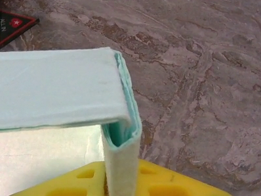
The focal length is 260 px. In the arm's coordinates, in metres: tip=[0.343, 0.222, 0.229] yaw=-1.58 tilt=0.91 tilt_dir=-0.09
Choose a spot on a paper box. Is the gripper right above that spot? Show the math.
Paper box: at (120, 160)
Going straight down, the gripper lands at: (117, 172)
Offset right in the picture ≈ -0.004 m
Offset up in the picture ≈ -0.001 m
Picture right, in the arm's axes = (cos(yaw), sin(yaw)) = (cos(-1.58), sin(-1.58)) = (-0.009, -1.000)
Picture up, in the arm's axes = (-sin(yaw), cos(yaw)) = (1.000, -0.009)
Move = offset right × picture right + offset up × picture up = -0.004 × (-0.009, -1.000) + (-0.001) × (1.000, -0.009) = (-0.001, 0.004) m
Target = tip + move = (0.343, 0.222) + (-0.001, 0.004) = (0.342, 0.226) m
Length of the move = √((-0.001)² + 0.004²) = 0.004 m
Lined up (within 0.02 m)? 0.004 < 0.02, so yes
